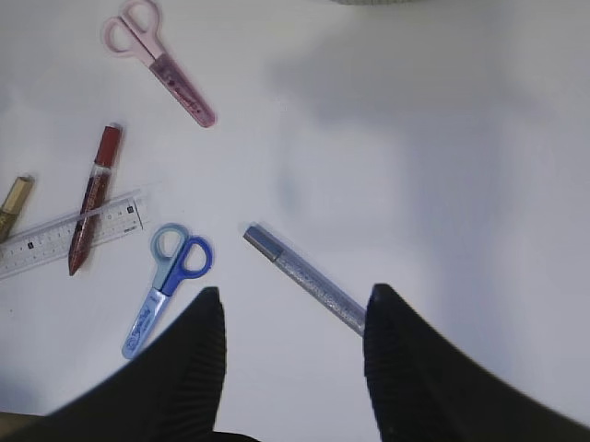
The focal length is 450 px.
The gap from the gripper tips to the blue scissors at 172,271 is around 27.6 cm.
On the wrist cam picture, the pink scissors at 146,48 is away from where the fingers aim, vertically, by 3.5 cm up.
In this image, the depth of the pink scissors at 146,48 is roughly 37.4 cm.
The off-center distance of the silver pen from the gripper centerline is 2.2 cm to the right.
